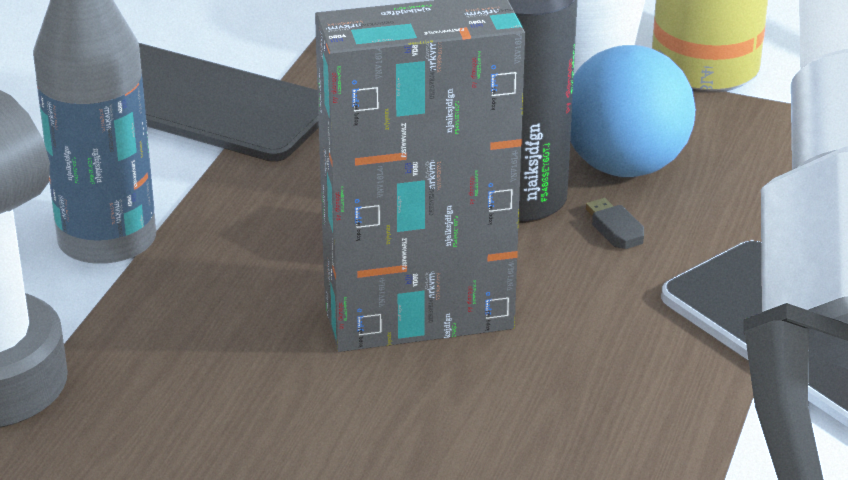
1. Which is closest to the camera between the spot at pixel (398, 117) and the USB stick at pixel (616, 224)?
Closer: the spot at pixel (398, 117)
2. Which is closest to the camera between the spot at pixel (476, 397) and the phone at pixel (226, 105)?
Closer: the spot at pixel (476, 397)
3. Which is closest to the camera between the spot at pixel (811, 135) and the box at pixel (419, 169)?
Closer: the spot at pixel (811, 135)
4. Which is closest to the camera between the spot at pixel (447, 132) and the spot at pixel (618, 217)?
Closer: the spot at pixel (447, 132)
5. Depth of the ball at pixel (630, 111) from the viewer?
Maybe 105.6 centimetres.
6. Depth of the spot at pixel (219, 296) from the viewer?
101.3 centimetres or so.
